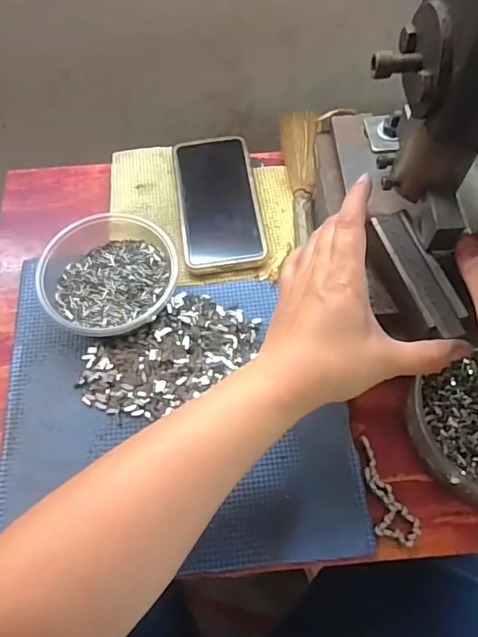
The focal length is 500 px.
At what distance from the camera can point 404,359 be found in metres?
0.307

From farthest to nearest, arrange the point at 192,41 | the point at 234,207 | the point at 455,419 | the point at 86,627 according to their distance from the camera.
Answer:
1. the point at 192,41
2. the point at 234,207
3. the point at 455,419
4. the point at 86,627

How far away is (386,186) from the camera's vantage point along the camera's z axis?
347 mm

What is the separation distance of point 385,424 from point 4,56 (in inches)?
25.38

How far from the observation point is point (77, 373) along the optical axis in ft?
1.379

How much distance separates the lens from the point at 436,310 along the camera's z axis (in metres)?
0.319

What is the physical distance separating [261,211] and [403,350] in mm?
236

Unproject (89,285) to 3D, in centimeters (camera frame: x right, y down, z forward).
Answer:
(-12.8, -2.8, 42.9)

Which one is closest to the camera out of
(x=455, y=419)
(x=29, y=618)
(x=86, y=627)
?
(x=29, y=618)

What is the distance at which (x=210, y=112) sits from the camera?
0.679m

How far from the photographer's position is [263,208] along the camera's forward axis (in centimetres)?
49.8

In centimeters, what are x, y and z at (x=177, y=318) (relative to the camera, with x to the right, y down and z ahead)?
(-5.2, 0.0, 43.1)

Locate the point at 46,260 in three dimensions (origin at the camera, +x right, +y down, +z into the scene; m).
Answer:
(-0.162, -0.048, 0.423)

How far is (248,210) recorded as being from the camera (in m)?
0.483

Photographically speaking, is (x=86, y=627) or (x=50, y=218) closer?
(x=86, y=627)

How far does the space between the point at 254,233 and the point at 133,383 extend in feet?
0.590

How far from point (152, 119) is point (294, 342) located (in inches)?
20.47

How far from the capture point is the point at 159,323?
429 mm

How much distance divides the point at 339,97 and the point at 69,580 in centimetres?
57.9

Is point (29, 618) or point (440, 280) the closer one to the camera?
point (29, 618)

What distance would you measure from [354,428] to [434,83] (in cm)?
25.7

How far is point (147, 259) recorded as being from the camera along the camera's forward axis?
0.438 m

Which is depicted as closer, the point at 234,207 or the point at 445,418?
the point at 445,418
